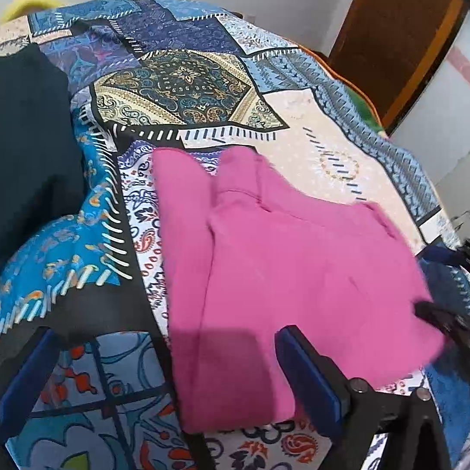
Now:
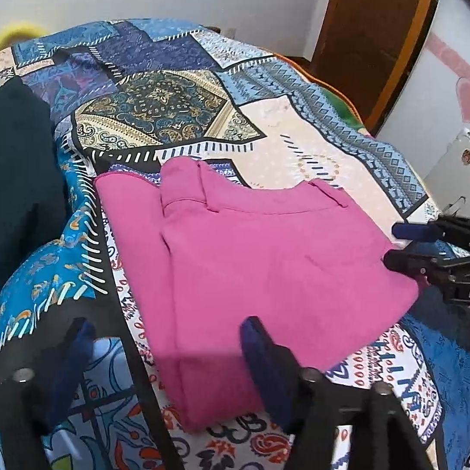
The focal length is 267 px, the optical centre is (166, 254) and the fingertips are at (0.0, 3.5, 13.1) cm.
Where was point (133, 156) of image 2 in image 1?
[155, 133]
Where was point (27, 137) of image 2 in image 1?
[42, 106]
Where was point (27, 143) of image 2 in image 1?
[43, 112]
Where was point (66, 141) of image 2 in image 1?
[85, 112]
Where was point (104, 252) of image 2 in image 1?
[126, 232]
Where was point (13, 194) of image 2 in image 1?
[26, 164]
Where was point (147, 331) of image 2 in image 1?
[175, 322]
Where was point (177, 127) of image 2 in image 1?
[201, 108]
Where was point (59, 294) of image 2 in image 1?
[80, 277]
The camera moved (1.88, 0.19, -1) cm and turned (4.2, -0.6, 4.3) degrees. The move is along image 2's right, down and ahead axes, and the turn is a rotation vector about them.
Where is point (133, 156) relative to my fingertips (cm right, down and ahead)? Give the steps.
Same point in image 1: (155, 133)
Lens distortion: too large to triangulate
Depth ~ 26.4 cm
Right of the camera ~ -3.5 cm
Down from the camera ~ -10.3 cm
From the fingertips = (right, down, depth) - fingertips = (-3.5, -10.3, 26.4) - (0.0, 3.5, 13.1) = (-3.5, -13.8, 13.3) cm
Between the fingers? no
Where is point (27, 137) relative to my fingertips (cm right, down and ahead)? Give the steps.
Same point in image 1: (42, 106)
Lens distortion: too large to triangulate
Depth ~ 24.6 cm
Right of the camera ~ -15.4 cm
Down from the camera ~ -12.9 cm
From the fingertips = (right, down, depth) - fingertips = (-15.4, -12.9, 24.6) - (0.0, 3.5, 13.1) = (-15.4, -16.4, 11.5) cm
Between the fingers? no
